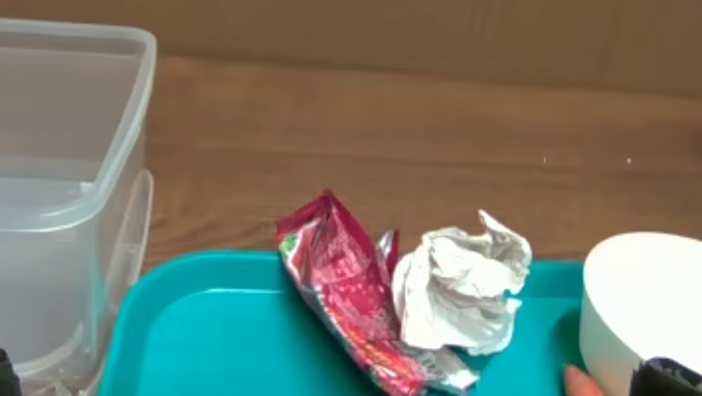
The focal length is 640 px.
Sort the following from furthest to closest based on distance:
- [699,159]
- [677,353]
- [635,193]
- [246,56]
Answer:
[246,56], [699,159], [635,193], [677,353]

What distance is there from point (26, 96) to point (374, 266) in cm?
22.7

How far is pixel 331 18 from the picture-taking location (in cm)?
59.6

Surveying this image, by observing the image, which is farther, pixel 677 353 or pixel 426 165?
pixel 426 165

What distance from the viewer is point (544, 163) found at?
0.52 m

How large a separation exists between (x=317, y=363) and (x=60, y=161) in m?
0.21

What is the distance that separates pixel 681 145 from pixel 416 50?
0.824ft

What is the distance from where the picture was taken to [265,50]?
1.995 ft

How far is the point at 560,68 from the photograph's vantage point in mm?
644

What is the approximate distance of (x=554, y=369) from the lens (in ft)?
1.08

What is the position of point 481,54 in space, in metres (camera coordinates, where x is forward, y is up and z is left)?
(0.628, 0.141, -0.128)

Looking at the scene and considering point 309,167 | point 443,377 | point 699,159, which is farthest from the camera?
point 699,159

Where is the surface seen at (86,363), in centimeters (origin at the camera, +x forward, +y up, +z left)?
(27.0, -6.9, 11.2)

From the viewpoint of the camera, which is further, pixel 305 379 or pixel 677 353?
pixel 677 353

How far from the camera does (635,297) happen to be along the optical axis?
343 millimetres

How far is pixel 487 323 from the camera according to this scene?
294mm

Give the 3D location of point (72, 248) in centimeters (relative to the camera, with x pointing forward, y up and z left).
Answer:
(22.6, -1.8, 9.9)

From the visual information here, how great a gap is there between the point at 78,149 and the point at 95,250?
175mm

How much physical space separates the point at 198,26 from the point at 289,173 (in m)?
0.22

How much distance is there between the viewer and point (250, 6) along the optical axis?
58.4cm

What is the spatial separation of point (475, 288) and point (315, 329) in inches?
3.43

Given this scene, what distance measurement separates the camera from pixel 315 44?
1.999 feet
